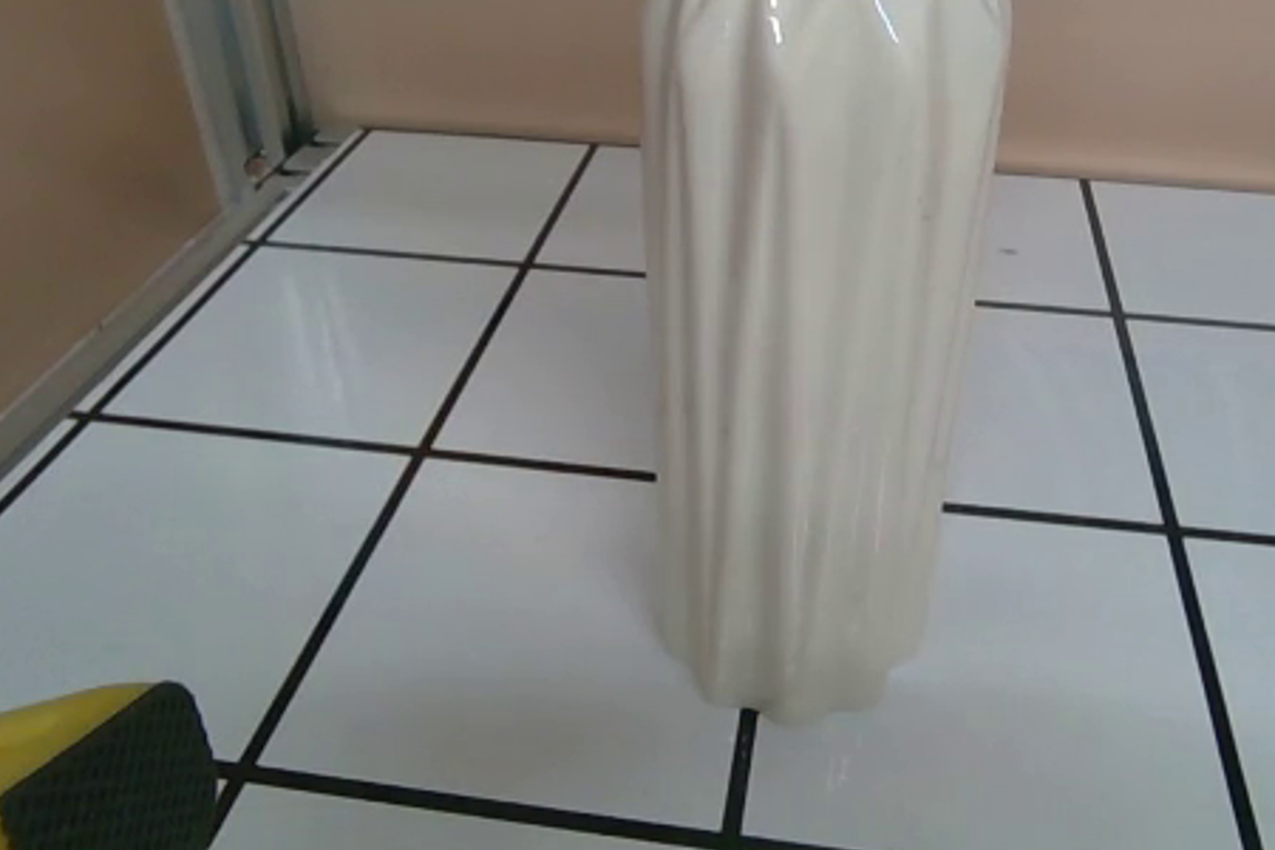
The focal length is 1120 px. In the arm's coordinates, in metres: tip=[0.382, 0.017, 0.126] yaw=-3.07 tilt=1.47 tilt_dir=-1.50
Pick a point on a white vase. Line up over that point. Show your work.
White vase: at (831, 7)
Where the gripper would land: below the picture
Error right in the picture ≈ 0.010 m
Error up in the picture ≈ 0.090 m
Picture right, in the arm's axes = (cos(yaw), sin(yaw)) = (cos(-3.07), sin(-3.07)) = (-0.997, -0.072)
Picture up, in the arm's axes = (-sin(yaw), cos(yaw)) = (0.072, -0.997)
Move = error right × picture right + error up × picture up = 0.010 × (-0.997, -0.072) + 0.090 × (0.072, -0.997) = (-0.003, -0.090) m
Target = tip + move = (0.382, 0.017) + (-0.003, -0.090) = (0.379, -0.073) m
Distance to move = √((-0.003)² + (-0.090)²) = 0.090 m
Lined up already (within 0.02 m)? 0.090 ≥ 0.02, so no
